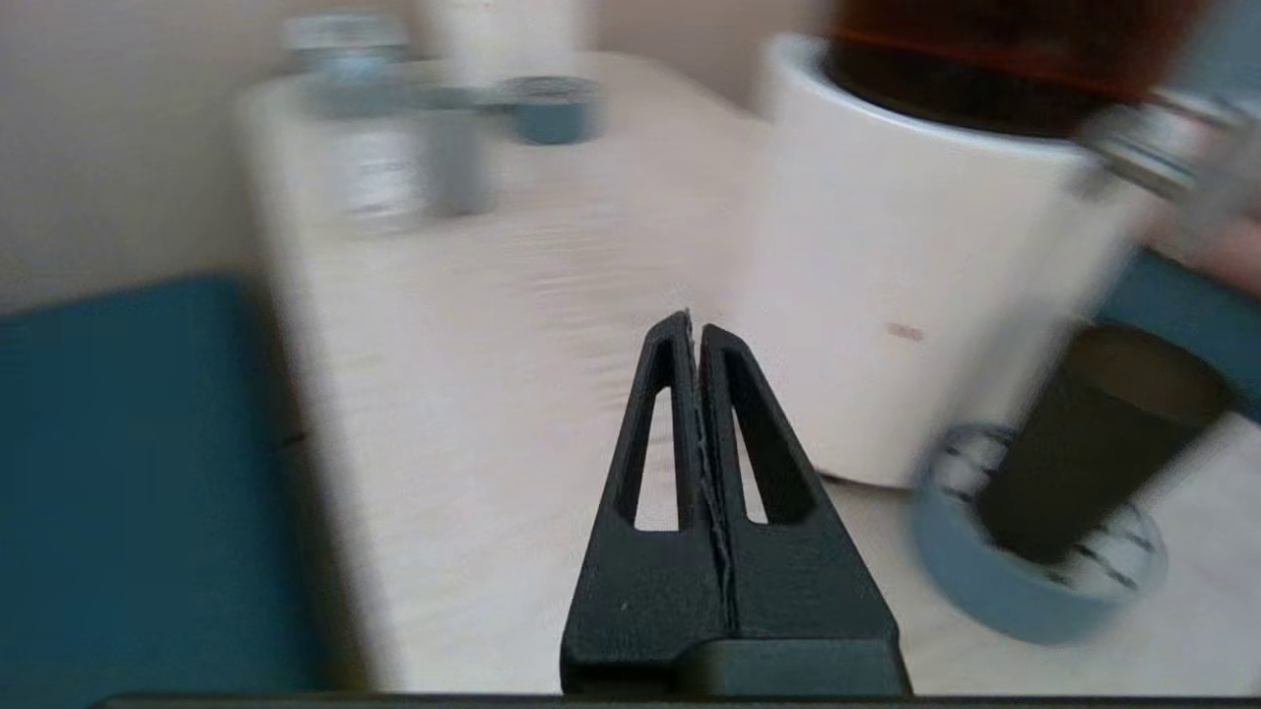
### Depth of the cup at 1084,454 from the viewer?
approximately 12.2 inches

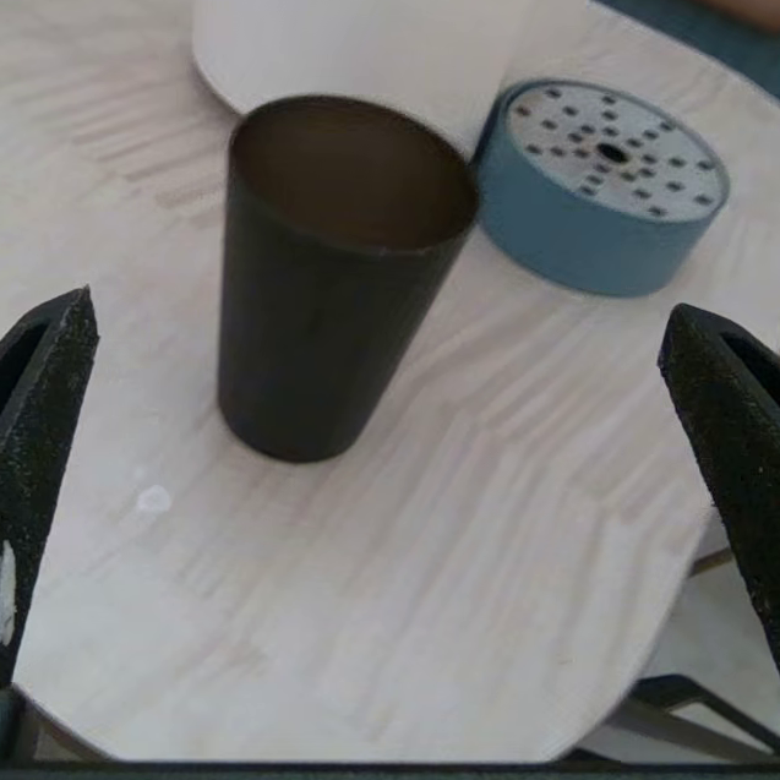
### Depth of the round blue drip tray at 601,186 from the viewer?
approximately 15.6 inches

